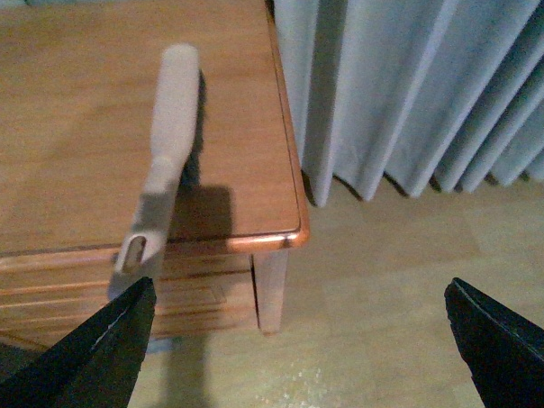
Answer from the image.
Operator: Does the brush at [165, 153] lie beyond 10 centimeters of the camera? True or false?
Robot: true
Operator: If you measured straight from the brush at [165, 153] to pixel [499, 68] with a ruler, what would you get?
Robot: approx. 62.0 centimeters
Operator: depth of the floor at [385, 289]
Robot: approx. 78.3 centimeters
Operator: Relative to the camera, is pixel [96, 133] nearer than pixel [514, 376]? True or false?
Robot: false
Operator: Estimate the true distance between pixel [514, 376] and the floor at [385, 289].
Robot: approx. 75.0 centimeters
